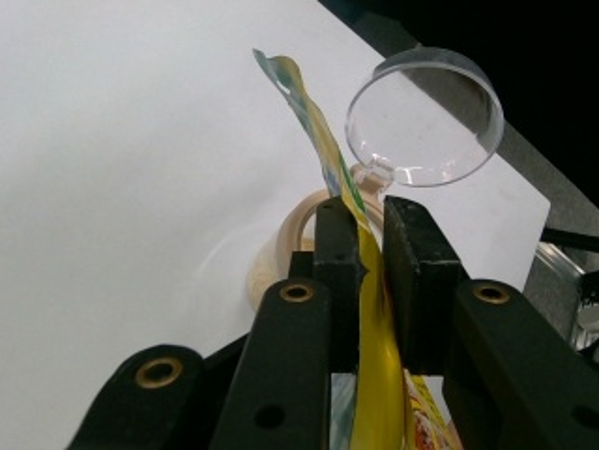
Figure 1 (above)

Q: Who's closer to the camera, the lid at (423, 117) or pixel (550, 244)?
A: the lid at (423, 117)
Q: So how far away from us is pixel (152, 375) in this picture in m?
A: about 0.062m
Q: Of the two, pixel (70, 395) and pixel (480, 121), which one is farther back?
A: pixel (70, 395)
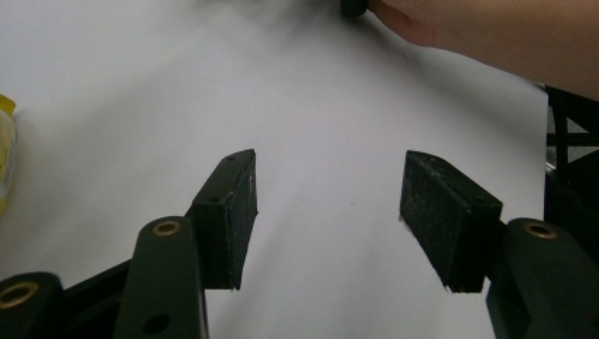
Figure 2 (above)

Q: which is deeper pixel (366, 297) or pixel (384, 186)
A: pixel (384, 186)
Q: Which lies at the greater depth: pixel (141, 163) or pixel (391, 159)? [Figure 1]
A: pixel (141, 163)
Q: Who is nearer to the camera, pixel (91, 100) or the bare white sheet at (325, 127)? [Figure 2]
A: pixel (91, 100)
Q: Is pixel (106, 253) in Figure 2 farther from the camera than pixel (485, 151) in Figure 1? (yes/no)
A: no
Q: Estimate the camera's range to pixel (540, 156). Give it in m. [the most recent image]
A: about 0.280m
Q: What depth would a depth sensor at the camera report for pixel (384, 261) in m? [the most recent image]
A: about 0.190m
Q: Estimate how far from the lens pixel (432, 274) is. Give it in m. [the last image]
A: about 0.195m
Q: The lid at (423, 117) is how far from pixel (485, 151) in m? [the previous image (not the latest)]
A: about 0.037m
